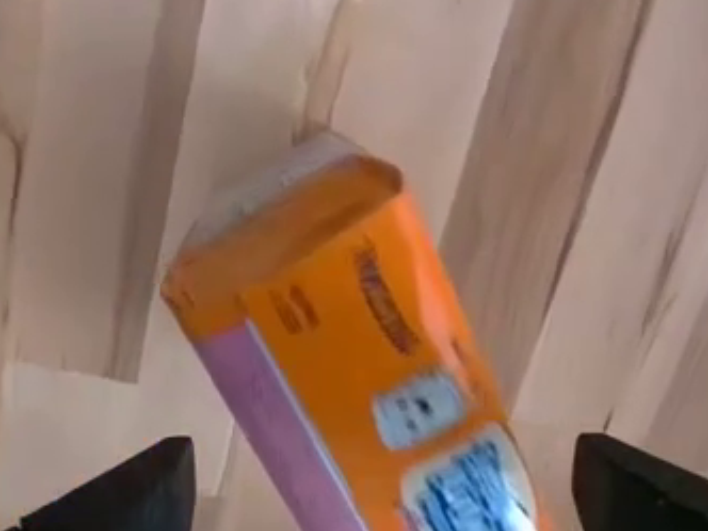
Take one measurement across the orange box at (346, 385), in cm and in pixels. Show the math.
Real size ≈ 3.9 cm
Opposite edges: (250, 442), (465, 316)
Apparent size = √((465 − 250)² + (442 − 316)²) = 249 px
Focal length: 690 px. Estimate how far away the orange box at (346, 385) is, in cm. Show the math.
Depth = focal length × real size ÷ apparent size = 690 × 3.9 ÷ 249 = 10.8 cm
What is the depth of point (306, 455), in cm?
11.0
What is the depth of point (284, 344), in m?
0.103
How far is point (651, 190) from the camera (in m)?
0.231
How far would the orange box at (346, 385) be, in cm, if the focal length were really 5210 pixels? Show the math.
Depth = focal length × real size ÷ apparent size = 5210 × 3.9 ÷ 249 = 81.6 cm
